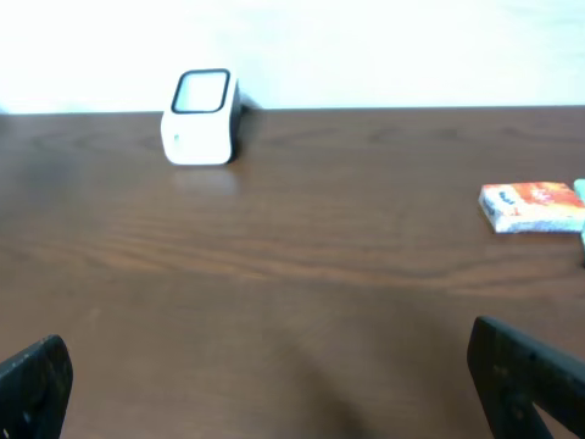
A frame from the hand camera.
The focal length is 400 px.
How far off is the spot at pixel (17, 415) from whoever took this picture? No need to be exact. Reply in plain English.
In this image, the depth of the spot at pixel (17, 415) is roughly 73 millimetres.
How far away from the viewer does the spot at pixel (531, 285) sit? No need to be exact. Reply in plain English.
Looking through the camera, the spot at pixel (531, 285) is about 337 millimetres away.
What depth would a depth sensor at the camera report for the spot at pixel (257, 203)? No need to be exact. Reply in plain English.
Along the camera's viewing axis, the spot at pixel (257, 203) is 440 millimetres out.
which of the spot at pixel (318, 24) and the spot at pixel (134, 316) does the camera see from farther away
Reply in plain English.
Of the spot at pixel (318, 24) and the spot at pixel (134, 316), the more remote from the camera is the spot at pixel (318, 24).
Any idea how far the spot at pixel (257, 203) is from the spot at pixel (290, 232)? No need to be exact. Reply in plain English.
As the crow flies, the spot at pixel (257, 203) to the spot at pixel (290, 232) is 63 millimetres.
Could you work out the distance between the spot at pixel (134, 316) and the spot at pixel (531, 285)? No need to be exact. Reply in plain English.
The distance separating the spot at pixel (134, 316) and the spot at pixel (531, 285) is roughly 330 millimetres.
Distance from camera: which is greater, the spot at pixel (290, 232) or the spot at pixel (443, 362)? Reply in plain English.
In terms of distance to the camera, between the spot at pixel (290, 232) and the spot at pixel (443, 362) the larger belongs to the spot at pixel (290, 232).
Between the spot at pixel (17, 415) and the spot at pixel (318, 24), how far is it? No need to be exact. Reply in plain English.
From the spot at pixel (318, 24) to the spot at pixel (17, 415) it is 555 millimetres.
